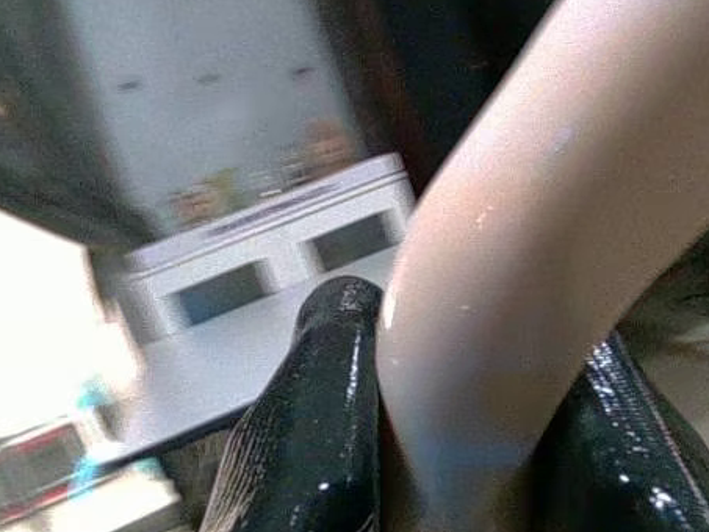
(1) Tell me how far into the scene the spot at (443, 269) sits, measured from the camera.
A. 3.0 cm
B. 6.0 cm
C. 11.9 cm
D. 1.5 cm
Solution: B
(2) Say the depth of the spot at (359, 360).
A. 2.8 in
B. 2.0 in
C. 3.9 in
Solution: A
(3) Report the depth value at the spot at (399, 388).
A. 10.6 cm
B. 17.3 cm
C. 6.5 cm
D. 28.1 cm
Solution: C
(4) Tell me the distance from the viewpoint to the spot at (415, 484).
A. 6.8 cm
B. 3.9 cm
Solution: A
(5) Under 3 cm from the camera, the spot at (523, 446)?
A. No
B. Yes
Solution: A
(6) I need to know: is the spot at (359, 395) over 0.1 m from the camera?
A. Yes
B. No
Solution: B
